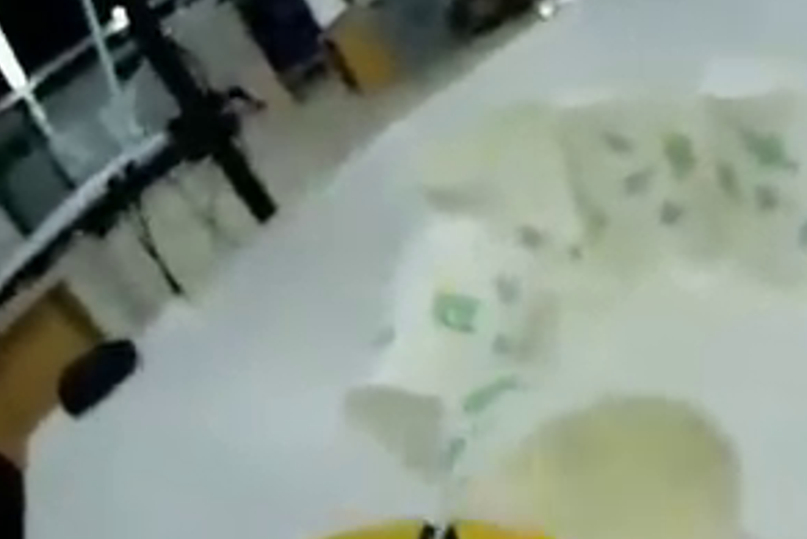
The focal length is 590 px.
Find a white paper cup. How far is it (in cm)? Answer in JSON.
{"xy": [465, 335], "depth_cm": 21.5}
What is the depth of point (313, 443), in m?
0.279
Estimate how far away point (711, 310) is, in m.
0.223
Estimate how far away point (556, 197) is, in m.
0.250
